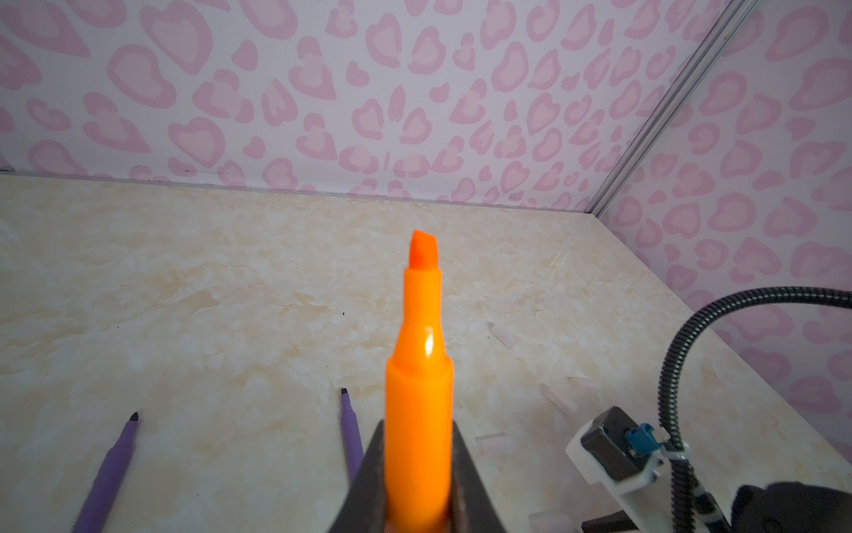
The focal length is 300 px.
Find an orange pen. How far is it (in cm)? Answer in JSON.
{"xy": [412, 419], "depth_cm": 5.9}
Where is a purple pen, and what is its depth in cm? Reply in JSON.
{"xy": [113, 467], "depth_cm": 22.2}
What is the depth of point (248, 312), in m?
0.35
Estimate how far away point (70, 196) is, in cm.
40.1
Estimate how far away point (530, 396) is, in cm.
36.8
